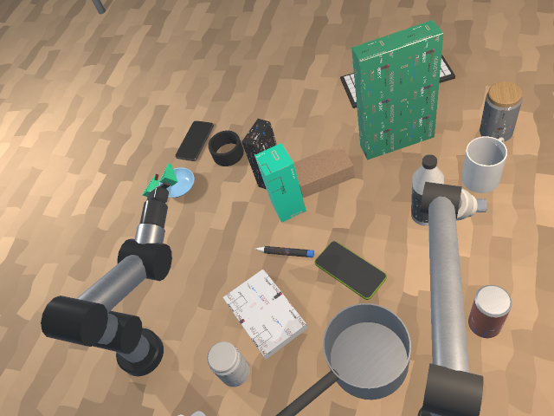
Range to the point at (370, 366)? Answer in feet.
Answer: Approx. 3.5 ft
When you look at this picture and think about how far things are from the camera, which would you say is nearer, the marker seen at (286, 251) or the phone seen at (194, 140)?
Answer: The marker
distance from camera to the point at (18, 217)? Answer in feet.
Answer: Approx. 4.9 ft
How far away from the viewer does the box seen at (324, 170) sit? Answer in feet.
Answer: Approx. 4.3 ft
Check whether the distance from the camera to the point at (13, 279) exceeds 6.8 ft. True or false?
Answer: False
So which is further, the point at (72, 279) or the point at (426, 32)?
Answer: The point at (72, 279)
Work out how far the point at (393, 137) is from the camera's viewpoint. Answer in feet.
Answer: Approx. 4.4 ft
